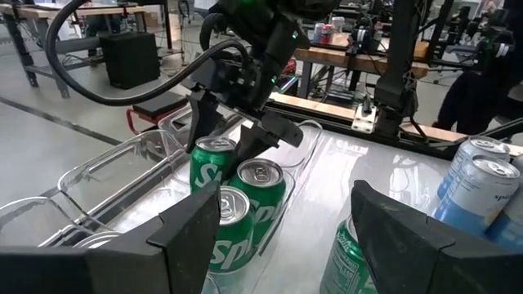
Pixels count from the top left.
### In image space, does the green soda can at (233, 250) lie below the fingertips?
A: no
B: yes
B: yes

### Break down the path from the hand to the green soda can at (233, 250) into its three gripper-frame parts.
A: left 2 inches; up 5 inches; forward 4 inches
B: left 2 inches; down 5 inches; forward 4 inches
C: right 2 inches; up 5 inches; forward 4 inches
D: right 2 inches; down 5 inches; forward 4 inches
B: left 2 inches; down 5 inches; forward 4 inches

